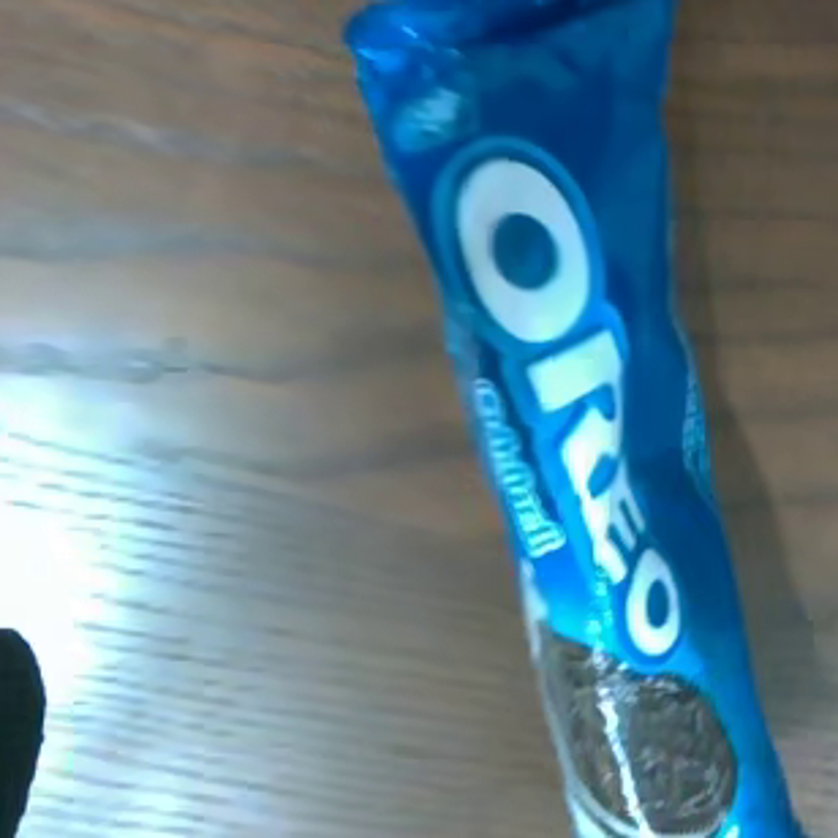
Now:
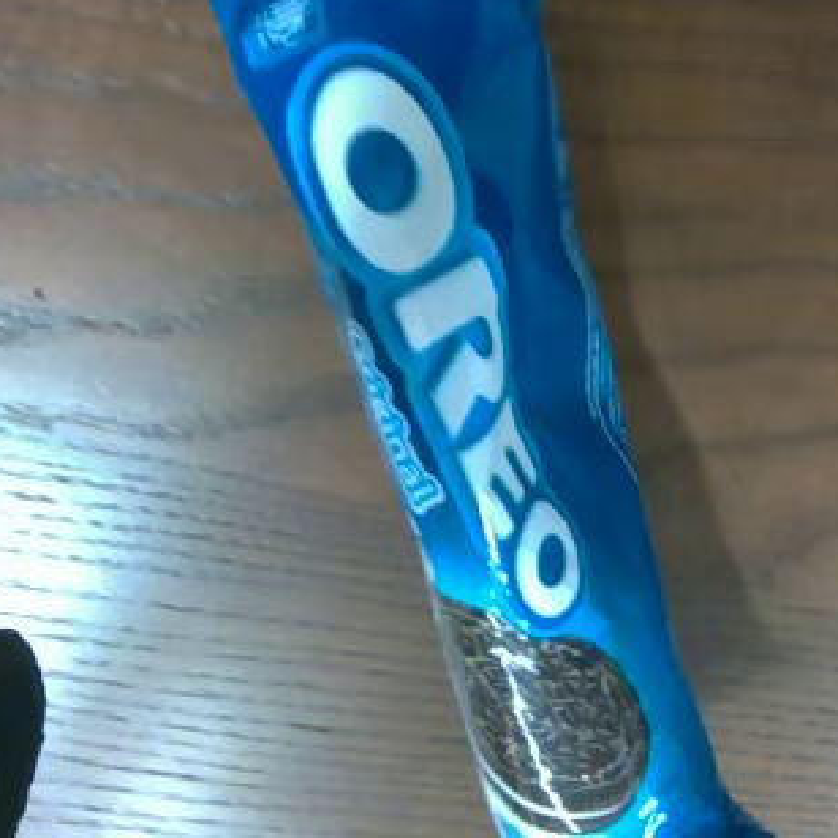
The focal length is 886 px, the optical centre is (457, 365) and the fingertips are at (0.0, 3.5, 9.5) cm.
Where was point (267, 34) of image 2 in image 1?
[420, 123]
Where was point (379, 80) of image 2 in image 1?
[525, 171]
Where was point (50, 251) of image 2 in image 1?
[188, 302]
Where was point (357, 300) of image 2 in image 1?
[491, 363]
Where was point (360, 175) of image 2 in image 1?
[503, 254]
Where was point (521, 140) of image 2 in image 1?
[645, 227]
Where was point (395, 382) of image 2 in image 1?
[524, 438]
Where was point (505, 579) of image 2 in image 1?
[615, 619]
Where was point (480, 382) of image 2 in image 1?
[604, 441]
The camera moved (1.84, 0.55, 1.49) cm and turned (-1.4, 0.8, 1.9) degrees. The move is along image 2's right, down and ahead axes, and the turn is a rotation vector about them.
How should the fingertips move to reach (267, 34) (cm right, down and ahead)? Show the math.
Same point in image 1: (420, 123)
Lens distortion: small
Without the rotation = (420, 123) rotated by (1.4, -0.8, -1.9) degrees = (399, 101)
Disparity in x = 399 - 267 = 132 px
Pixels from centre = 399 - 457 = -58 px
Depth = (focal length * move right - pixels from centre * move ahead) / disparity = (886 * 1.84 - (-58) * 1.49) / 132 = (1630.24 - (-86.42)) / 132 = 1716.66 / 132 = 13.0 cm
Right of the camera = (x - centre x) * depth / focal length = (267 - 457) * 13.0 / 886 = -2.8 cm
Down from the camera = (y - centre y) * depth / focal length = (34 - 365) * 13.0 / 886 = -4.9 cm
From the fingertips = (right, down, depth) - fingertips = (-2.8, -4.9, 13.0) - (0.0, 3.5, 9.5) = (-2.8, -8.4, 3.5) cm
Would the fingertips close on that exact spot? no
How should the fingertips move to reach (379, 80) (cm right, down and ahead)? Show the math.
Same point in image 1: (525, 171)
Lens distortion: small
Without the rotation = (525, 171) rotated by (1.4, -0.8, -1.9) degrees = (506, 146)
Disparity in x = 506 - 379 = 127 px
Pixels from centre = 506 - 457 = 49 px
Depth = (focal length * move right - pixels from centre * move ahead) / disparity = (886 * 1.84 - 49 * 1.49) / 127 = (1630.24 - 73.01) / 127 = 1557.23 / 127 = 12.3 cm
Right of the camera = (x - centre x) * depth / focal length = (379 - 457) * 12.3 / 886 = -1.1 cm
Down from the camera = (y - centre y) * depth / focal length = (80 - 365) * 12.3 / 886 = -4.0 cm
From the fingertips = (right, down, depth) - fingertips = (-1.1, -4.0, 12.3) - (0.0, 3.5, 9.5) = (-1.1, -7.5, 2.8) cm
Would the fingertips close on that exact spot? no
